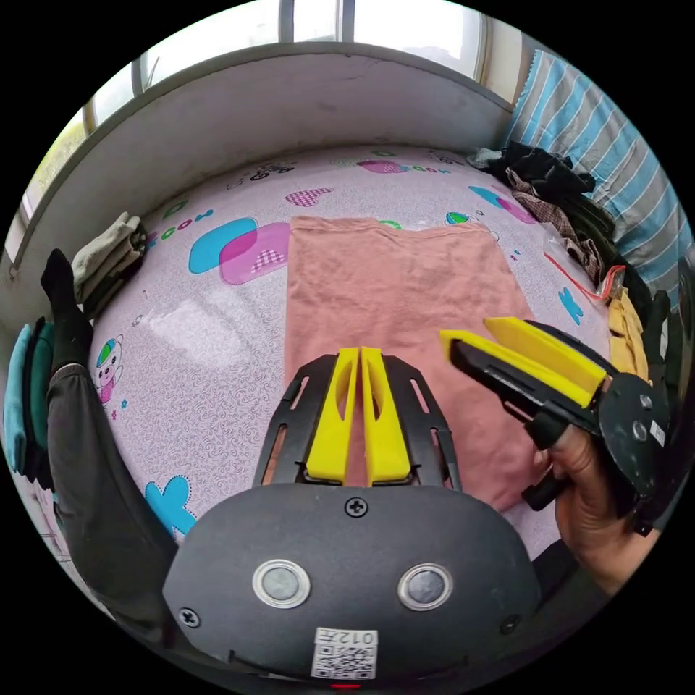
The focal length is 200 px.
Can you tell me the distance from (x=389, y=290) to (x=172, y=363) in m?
0.255

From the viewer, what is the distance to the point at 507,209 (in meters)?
0.345

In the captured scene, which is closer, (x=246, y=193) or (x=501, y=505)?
(x=501, y=505)

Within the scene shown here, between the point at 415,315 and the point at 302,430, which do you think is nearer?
the point at 302,430

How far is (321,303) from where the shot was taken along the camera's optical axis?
0.198 meters

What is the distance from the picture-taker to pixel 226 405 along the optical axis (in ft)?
0.531

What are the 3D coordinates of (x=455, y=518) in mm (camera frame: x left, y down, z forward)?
(-30, 47, 41)

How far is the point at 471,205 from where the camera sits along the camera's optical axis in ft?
1.048

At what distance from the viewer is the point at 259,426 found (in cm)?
15.7

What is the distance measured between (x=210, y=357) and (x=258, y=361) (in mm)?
58

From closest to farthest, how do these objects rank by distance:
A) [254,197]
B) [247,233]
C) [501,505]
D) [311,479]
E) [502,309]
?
1. [311,479]
2. [501,505]
3. [502,309]
4. [247,233]
5. [254,197]

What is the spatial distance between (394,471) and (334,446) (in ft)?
0.076

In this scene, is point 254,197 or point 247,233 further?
point 254,197

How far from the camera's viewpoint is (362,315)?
0.194m

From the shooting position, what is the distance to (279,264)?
8.93 inches

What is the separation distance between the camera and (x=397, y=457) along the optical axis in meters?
0.066

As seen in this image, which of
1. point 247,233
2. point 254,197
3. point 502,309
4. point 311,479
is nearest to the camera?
point 311,479

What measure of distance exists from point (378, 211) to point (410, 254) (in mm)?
120

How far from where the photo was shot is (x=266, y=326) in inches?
7.62

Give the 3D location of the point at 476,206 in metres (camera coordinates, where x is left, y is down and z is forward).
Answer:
(-0.274, -0.316, 0.321)

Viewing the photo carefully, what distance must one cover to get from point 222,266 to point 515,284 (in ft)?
1.312

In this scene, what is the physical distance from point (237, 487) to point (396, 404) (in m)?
0.156

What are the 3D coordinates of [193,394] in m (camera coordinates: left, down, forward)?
(0.156, 0.041, 0.164)
